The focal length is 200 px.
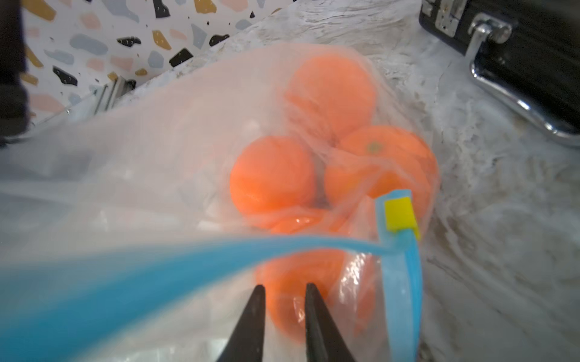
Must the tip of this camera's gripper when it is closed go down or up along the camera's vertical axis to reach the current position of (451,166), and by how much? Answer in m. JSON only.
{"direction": "up", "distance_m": 0.061}

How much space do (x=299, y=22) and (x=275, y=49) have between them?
7.4cm

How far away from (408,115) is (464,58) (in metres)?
0.09

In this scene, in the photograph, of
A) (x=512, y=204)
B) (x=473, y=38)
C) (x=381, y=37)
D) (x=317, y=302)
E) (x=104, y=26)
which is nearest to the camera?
(x=317, y=302)

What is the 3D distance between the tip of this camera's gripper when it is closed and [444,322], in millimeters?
106

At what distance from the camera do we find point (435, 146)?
0.579 feet

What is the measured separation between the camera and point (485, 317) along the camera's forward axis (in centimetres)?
12.0

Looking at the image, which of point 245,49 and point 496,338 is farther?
point 245,49

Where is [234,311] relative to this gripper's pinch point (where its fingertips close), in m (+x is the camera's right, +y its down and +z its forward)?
(-0.042, 0.049, 0.070)

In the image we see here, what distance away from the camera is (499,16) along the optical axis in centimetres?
16.3

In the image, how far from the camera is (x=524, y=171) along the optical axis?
5.82 inches

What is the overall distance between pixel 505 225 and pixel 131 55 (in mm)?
657

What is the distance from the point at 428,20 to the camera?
0.23 meters

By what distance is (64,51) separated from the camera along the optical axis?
0.42 metres

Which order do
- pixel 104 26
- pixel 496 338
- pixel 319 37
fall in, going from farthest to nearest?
pixel 104 26 → pixel 319 37 → pixel 496 338

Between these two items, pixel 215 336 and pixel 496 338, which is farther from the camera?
pixel 215 336

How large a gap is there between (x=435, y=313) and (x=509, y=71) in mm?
193

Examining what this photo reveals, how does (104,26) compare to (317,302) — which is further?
(104,26)

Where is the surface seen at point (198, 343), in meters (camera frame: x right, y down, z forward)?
(-0.069, 0.122, 0.162)

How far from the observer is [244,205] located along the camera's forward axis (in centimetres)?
15.7

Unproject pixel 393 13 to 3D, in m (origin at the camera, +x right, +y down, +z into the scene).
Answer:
(0.148, -0.214, 0.279)

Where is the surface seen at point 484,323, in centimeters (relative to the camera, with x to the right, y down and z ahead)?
(11.7, 7.9, 11.9)

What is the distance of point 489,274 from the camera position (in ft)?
0.42

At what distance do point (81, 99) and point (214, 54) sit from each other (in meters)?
0.37

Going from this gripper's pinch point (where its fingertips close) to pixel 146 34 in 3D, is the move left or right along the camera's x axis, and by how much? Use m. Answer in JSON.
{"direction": "left", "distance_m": 0.299}

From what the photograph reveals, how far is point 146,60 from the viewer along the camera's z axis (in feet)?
1.54

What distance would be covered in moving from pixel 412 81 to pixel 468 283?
182mm
